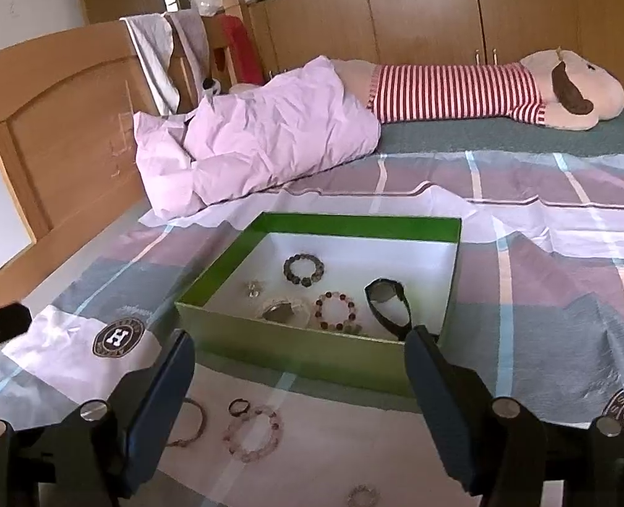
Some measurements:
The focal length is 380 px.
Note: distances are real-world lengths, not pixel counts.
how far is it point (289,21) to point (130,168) 33.2 in.
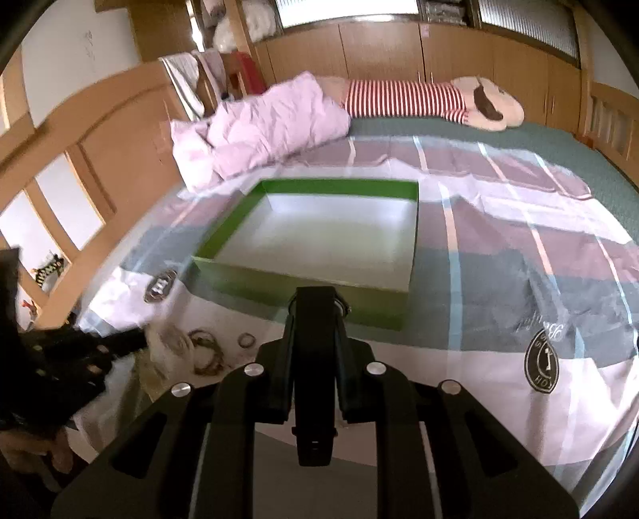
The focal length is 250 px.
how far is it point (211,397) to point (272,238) 14.1 in.
